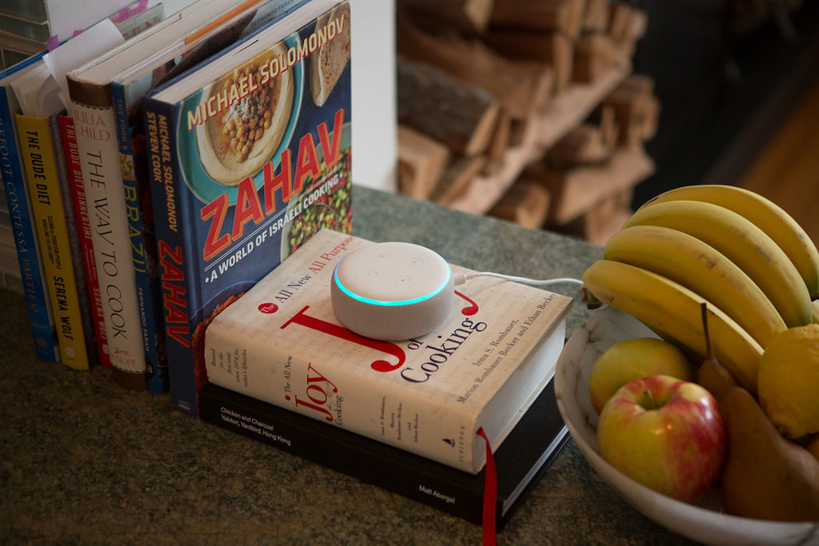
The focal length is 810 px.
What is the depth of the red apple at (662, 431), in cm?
51.8
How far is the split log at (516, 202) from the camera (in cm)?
191.9
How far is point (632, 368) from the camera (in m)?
0.590
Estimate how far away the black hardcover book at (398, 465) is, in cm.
63.2
